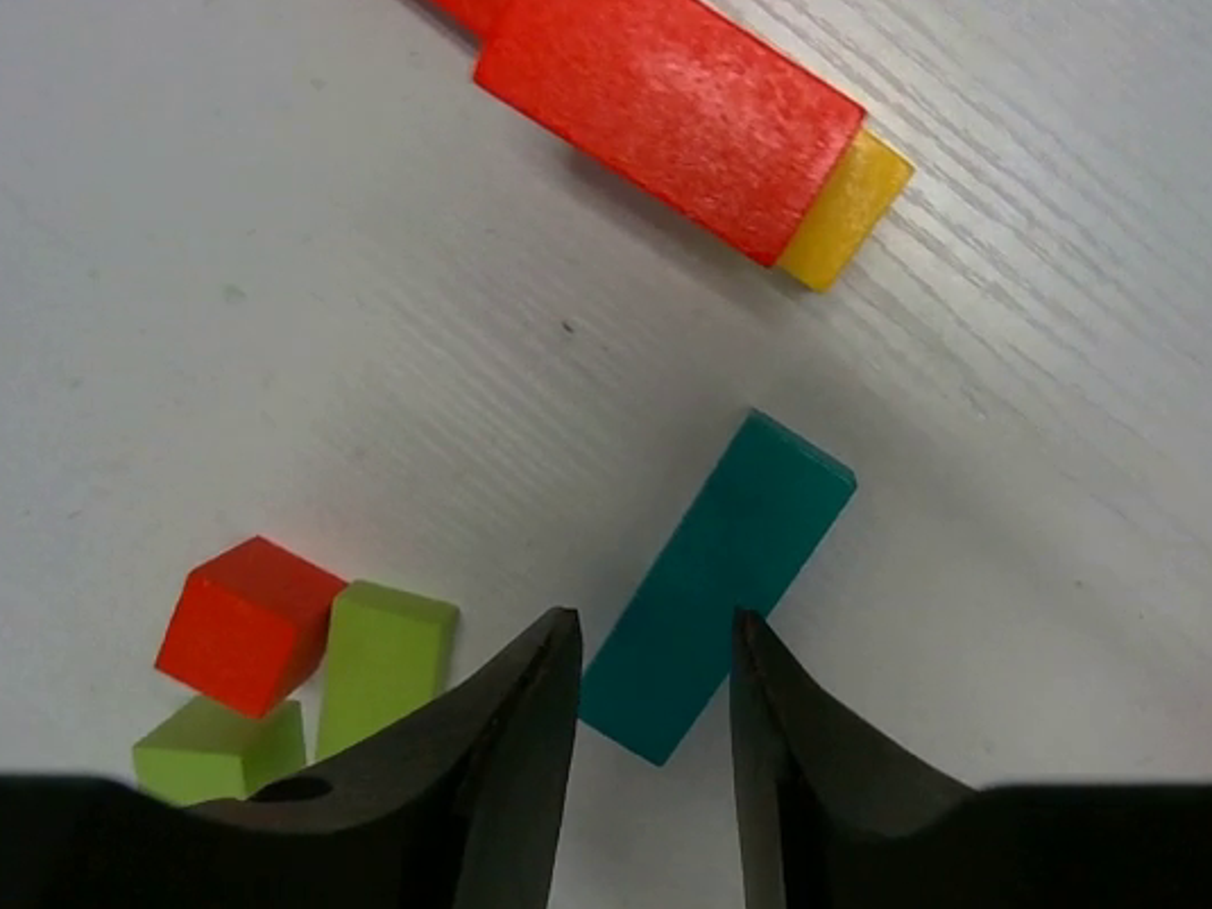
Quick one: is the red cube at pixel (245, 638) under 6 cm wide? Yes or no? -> yes
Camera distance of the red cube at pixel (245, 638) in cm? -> 17.8
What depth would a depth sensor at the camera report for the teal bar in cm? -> 17.3
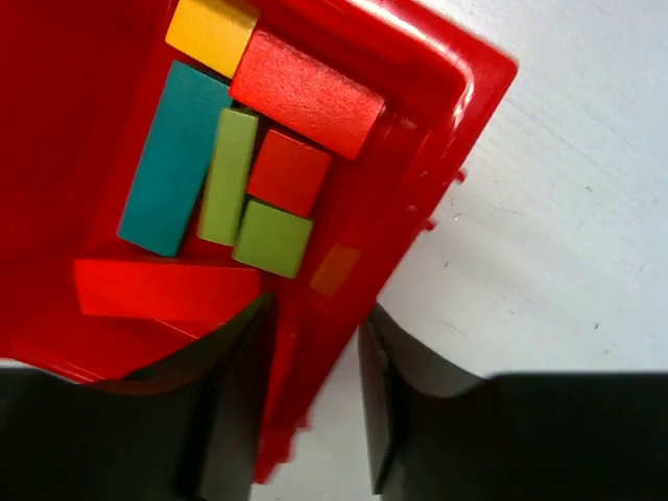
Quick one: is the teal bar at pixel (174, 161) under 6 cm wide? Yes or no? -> yes
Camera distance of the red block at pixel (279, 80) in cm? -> 13.6
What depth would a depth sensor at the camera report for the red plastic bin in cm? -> 13.5
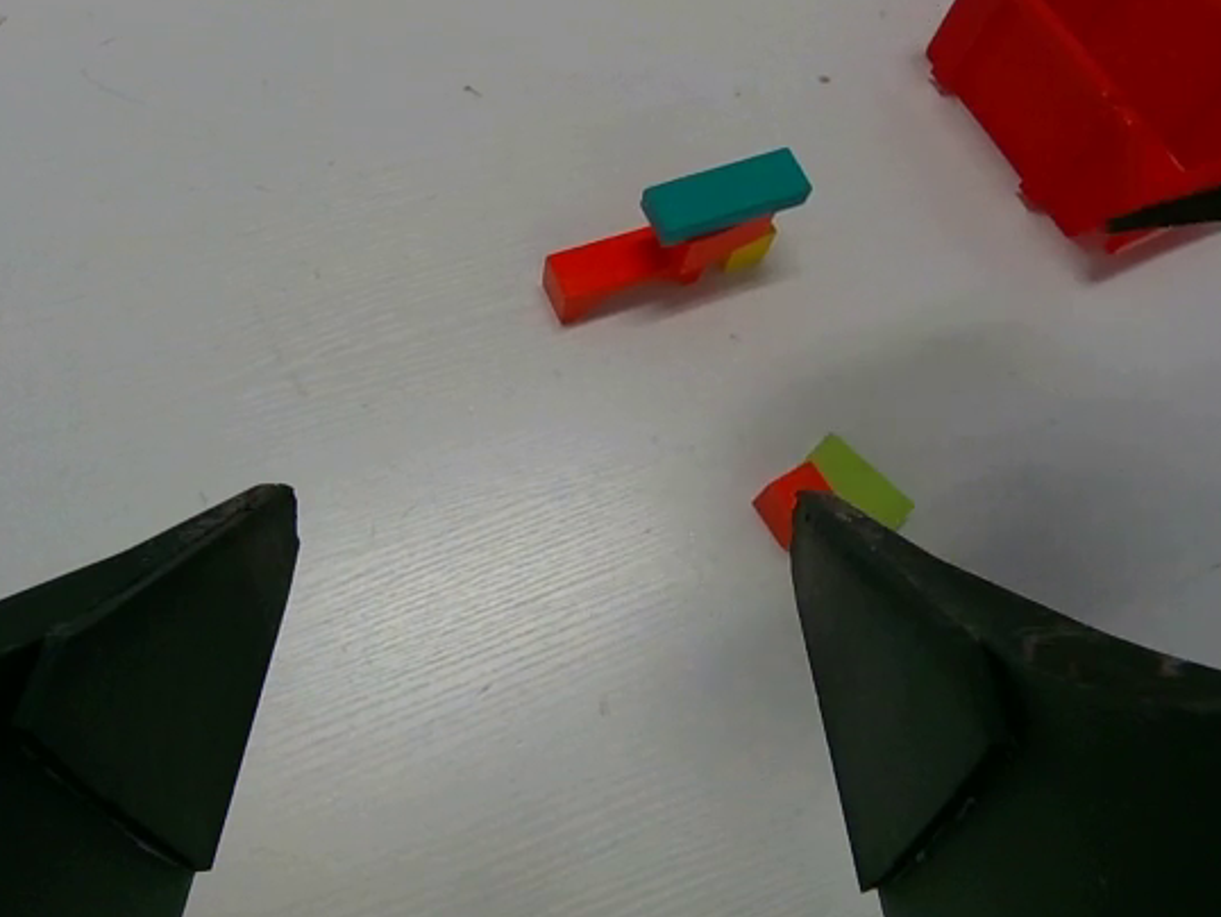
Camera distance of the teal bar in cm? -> 39.7
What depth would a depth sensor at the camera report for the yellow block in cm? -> 44.9
